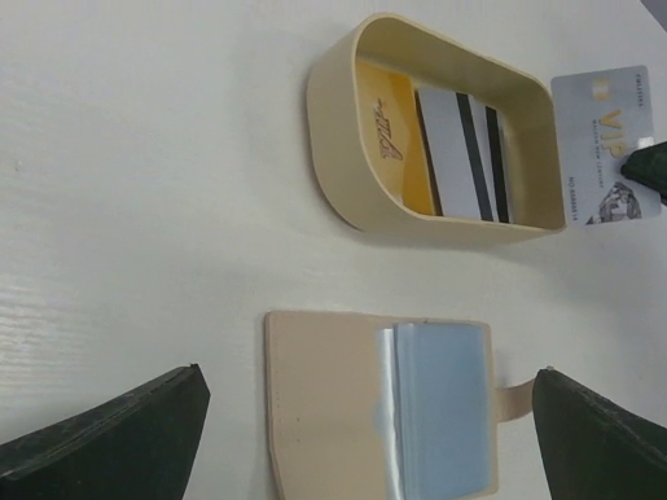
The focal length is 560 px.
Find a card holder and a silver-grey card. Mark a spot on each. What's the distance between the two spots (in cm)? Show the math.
Card holder: at (363, 476), depth: about 27.3 cm
Silver-grey card: at (604, 97), depth: about 31.5 cm
Offset in the image plane: about 24.1 cm
Depth offset = 31.5 - 27.3 = 4.2 cm
Total distance = sqrt(offset in the image plane^2 + depth offset^2) = sqrt(24.1^2 + 4.2^2) = 24.5 cm
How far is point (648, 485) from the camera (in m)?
0.083
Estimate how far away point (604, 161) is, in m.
0.314
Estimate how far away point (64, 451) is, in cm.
8.8
